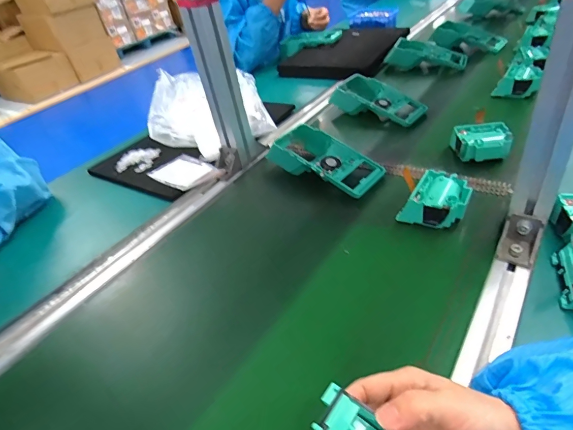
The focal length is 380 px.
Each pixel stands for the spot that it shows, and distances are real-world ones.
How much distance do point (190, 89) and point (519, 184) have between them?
2.083ft

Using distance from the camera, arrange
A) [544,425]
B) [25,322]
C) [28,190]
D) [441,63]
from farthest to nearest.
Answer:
1. [441,63]
2. [28,190]
3. [25,322]
4. [544,425]

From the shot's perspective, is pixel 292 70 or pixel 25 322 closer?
pixel 25 322

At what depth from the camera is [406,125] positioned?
0.692m

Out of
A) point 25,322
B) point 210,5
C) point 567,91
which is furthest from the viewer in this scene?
point 210,5

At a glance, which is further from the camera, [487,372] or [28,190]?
[28,190]

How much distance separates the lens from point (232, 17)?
1.032 m

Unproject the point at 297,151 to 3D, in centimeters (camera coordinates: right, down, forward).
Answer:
(2.2, -11.7, 69.7)

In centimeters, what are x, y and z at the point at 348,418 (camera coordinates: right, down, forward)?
(3.8, 12.3, 23.0)

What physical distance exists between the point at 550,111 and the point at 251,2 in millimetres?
951

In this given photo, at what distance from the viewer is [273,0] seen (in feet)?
3.478

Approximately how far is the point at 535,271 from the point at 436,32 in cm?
81.8

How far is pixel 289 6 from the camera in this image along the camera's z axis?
122.7 cm

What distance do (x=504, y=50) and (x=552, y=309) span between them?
835 millimetres

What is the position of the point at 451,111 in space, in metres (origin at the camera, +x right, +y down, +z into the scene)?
(0.330, -0.206, 0.744)

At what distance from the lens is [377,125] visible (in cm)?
73.2

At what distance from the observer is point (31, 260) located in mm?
695

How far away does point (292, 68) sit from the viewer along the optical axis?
99.8 centimetres

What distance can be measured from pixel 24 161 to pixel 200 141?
291 mm

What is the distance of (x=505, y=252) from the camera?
41.4 centimetres

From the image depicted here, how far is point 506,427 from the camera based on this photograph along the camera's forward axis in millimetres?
232

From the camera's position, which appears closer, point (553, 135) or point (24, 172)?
point (553, 135)

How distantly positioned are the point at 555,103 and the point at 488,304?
200 mm
